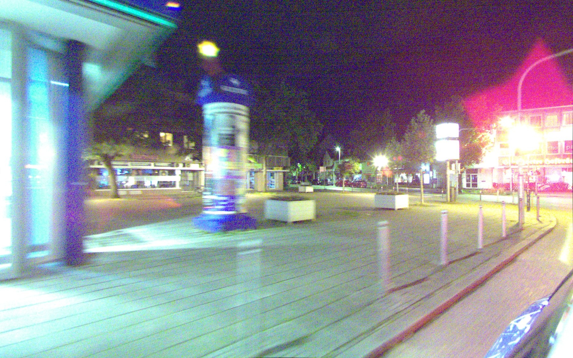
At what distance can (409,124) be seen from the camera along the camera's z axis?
17355mm

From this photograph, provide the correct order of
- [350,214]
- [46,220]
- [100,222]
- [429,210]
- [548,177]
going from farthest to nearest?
1. [548,177]
2. [429,210]
3. [350,214]
4. [100,222]
5. [46,220]

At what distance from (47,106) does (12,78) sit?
0.92m

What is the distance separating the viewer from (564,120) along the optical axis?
117 feet

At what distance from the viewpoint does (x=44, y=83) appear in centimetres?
498

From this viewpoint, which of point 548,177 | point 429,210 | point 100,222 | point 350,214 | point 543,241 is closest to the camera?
point 543,241

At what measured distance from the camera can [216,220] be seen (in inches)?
307

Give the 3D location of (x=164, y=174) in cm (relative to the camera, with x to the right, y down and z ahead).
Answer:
(-1212, -14, 3033)

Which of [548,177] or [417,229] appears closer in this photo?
[417,229]

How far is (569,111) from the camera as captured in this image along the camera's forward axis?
3569cm

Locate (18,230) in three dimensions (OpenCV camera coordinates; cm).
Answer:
(-385, 77, 432)

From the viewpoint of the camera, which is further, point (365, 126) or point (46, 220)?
point (365, 126)

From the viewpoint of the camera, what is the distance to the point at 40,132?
4973 mm

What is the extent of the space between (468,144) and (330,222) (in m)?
33.8

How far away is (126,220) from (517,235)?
11571 mm

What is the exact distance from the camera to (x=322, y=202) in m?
18.2

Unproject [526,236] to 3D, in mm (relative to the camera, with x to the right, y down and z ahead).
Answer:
(6158, 1483, 7492)

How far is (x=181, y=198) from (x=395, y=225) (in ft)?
59.2

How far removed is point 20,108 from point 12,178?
107 cm

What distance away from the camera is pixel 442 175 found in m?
49.6

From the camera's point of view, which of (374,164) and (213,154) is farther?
(374,164)

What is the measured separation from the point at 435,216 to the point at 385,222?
2.90 m

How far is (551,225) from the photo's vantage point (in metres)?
9.30
